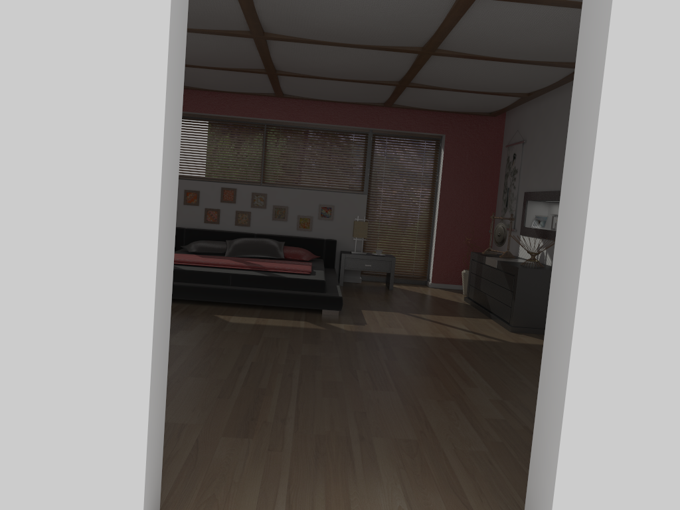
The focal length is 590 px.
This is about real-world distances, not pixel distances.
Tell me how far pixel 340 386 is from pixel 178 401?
37.1 inches

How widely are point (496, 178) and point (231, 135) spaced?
3.68 m

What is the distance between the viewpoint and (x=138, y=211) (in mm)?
1627

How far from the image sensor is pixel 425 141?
823 cm

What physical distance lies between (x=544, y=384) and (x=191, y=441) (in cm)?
150

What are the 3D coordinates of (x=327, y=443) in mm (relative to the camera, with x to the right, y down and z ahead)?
(-55, 841, 2630)

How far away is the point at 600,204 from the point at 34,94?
1.59m

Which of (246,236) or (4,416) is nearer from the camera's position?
(4,416)

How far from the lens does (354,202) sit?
26.0 ft

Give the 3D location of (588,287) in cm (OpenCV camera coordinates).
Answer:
(72, 9, 170)

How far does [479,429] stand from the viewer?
2951mm

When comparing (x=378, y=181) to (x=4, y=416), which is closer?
(x=4, y=416)

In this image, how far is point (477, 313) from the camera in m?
6.34

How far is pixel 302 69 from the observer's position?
5809mm

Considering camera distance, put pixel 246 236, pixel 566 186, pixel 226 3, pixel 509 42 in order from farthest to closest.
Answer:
pixel 246 236, pixel 509 42, pixel 226 3, pixel 566 186

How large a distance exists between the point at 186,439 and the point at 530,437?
1643 millimetres

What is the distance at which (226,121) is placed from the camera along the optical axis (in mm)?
8049

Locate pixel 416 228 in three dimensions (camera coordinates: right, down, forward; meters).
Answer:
(1.08, -0.37, 8.34)

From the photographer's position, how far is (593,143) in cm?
167

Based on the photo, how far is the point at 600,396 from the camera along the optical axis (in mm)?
1728

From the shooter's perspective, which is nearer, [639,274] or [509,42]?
[639,274]

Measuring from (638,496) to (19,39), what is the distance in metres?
2.19

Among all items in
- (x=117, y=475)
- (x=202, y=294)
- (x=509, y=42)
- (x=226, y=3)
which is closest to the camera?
(x=117, y=475)
